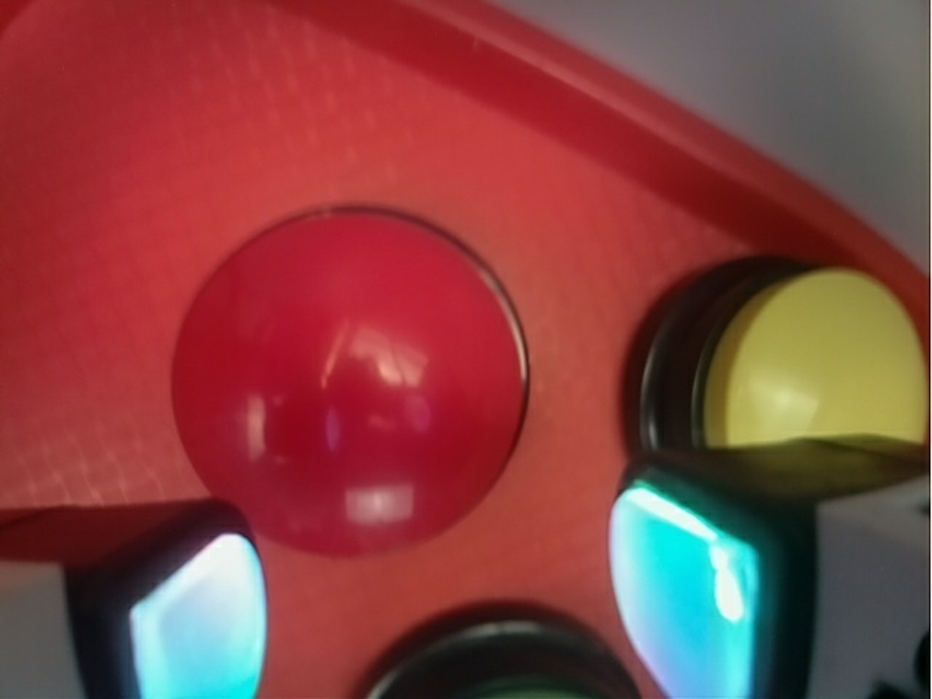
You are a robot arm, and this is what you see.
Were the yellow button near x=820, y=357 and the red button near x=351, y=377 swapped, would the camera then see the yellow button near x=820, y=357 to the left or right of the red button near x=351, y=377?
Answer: left
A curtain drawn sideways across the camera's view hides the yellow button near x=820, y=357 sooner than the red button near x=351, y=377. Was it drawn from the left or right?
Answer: right
